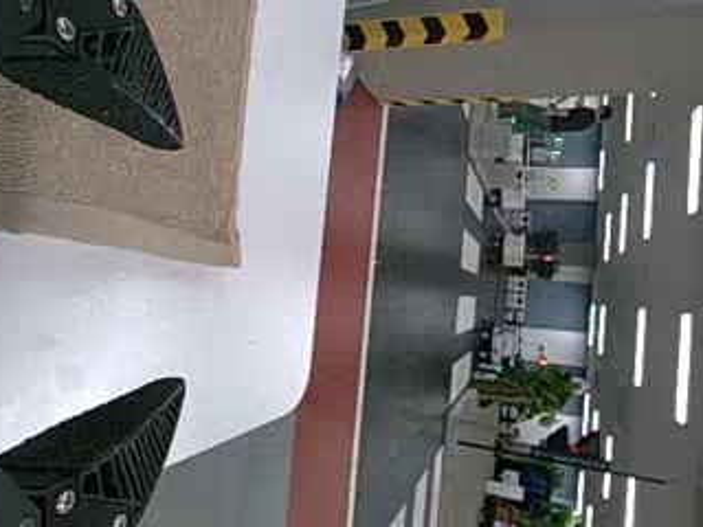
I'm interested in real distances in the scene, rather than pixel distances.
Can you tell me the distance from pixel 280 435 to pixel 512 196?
7.843 m

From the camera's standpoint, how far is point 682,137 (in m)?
6.209

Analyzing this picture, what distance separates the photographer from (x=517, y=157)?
8.247 m

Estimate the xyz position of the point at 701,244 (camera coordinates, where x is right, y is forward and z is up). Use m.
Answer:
(3.855, 5.058, 0.204)

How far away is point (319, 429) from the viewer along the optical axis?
2649 millimetres

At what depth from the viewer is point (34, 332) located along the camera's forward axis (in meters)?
0.220

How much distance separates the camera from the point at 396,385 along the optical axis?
153.12 inches

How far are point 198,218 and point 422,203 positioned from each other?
414.6cm

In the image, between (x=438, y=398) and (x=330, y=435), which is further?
(x=438, y=398)

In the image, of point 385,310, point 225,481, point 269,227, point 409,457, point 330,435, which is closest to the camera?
point 269,227

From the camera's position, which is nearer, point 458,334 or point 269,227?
point 269,227

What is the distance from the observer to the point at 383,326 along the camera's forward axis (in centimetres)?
350.4

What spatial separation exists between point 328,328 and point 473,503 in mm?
8054

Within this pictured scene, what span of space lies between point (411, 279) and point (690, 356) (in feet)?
11.511

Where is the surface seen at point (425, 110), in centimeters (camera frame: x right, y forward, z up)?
(65.4, 419.1, 135.1)

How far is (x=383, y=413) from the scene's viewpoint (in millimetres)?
3628

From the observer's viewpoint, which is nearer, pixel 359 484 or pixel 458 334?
pixel 359 484

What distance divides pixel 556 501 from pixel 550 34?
1258.8cm

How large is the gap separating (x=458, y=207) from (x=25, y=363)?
20.099 feet

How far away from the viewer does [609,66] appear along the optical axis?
2219 mm

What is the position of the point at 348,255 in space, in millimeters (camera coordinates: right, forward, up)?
(-17, 2837, 45)

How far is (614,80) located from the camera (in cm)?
234.3

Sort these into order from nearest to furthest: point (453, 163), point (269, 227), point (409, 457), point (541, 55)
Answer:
point (269, 227) → point (541, 55) → point (409, 457) → point (453, 163)
